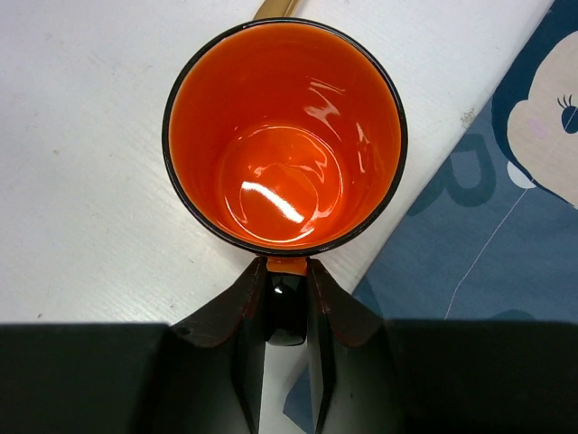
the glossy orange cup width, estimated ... 8.4 cm
